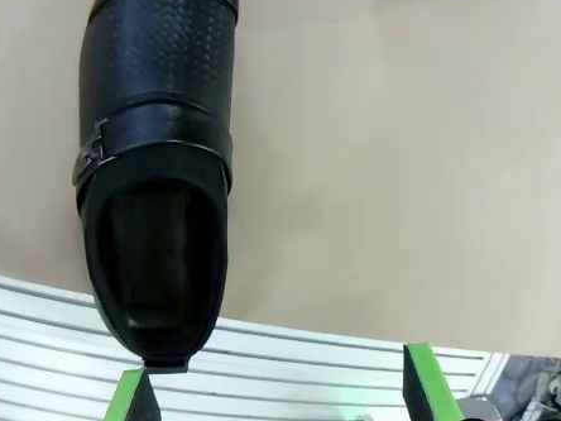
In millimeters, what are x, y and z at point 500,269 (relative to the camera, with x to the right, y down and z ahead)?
(213, 55, 404)

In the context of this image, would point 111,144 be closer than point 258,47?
Yes

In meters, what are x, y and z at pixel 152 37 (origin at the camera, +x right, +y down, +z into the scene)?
(-0.063, -0.086, 0.210)

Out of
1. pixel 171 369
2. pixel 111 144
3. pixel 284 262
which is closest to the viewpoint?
pixel 111 144

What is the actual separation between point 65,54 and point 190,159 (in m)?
0.13

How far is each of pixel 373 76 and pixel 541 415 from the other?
2512 millimetres

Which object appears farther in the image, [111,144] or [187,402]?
[187,402]

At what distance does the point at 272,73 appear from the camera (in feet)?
0.95

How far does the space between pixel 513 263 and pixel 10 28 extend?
0.46m

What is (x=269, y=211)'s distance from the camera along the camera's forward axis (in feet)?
1.04

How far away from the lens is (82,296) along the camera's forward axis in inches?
17.04

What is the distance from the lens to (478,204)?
1.220 ft

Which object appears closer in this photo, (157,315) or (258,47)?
(157,315)

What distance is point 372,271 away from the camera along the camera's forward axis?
1.174 ft

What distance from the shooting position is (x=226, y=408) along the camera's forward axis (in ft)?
1.71

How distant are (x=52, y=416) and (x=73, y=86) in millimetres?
403

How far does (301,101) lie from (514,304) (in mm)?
310

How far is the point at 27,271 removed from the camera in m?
0.28

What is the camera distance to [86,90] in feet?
0.73

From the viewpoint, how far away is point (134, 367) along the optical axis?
0.47 m

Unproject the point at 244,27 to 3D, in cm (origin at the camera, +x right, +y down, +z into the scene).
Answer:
(-2.3, -11.7, 27.7)

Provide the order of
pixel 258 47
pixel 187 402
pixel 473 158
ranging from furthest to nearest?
pixel 187 402
pixel 473 158
pixel 258 47

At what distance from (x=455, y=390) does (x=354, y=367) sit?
0.20 metres
